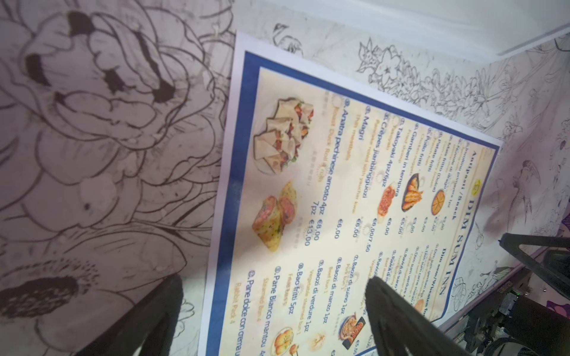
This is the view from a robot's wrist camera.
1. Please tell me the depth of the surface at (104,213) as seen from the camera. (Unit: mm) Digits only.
79
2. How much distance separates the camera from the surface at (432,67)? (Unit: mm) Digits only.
144
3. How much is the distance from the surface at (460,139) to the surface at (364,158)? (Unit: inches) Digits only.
4.7
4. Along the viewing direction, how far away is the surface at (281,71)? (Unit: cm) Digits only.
9.7
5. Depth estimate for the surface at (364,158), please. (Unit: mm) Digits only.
134
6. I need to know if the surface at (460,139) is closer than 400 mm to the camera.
yep
